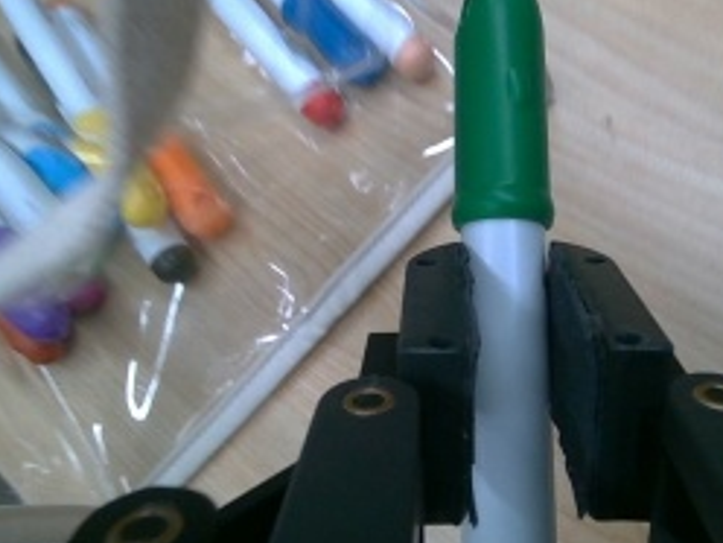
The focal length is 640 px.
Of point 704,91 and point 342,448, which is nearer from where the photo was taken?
point 342,448

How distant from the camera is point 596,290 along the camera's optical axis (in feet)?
0.277

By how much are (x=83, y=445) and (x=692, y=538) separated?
217 mm

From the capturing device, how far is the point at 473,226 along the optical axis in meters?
0.106

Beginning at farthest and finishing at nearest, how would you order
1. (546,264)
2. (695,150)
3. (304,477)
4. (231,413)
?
(231,413)
(695,150)
(546,264)
(304,477)

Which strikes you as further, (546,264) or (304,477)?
(546,264)

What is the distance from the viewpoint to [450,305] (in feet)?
0.278

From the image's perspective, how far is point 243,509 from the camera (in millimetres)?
67

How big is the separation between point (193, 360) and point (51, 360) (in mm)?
52

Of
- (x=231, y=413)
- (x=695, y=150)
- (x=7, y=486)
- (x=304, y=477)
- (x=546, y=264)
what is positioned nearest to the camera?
(x=304, y=477)

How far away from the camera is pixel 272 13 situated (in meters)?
0.247

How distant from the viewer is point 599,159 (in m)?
0.199

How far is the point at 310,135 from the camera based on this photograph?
0.237 meters

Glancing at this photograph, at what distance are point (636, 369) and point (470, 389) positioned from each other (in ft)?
0.065

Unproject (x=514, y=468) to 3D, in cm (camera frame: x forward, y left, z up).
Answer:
(8.8, -2.2, -2.8)

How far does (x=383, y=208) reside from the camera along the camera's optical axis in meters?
0.219

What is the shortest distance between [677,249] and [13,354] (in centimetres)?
23.7

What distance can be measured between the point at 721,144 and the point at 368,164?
11.8 centimetres

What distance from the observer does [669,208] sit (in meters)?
0.187

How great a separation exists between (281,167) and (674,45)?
14.5 cm

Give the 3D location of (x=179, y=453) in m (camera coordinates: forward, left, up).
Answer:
(0.217, 0.057, -0.059)

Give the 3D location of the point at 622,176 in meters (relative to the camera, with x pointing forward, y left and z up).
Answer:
(0.195, -0.084, 0.031)

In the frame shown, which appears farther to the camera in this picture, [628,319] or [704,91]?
[704,91]
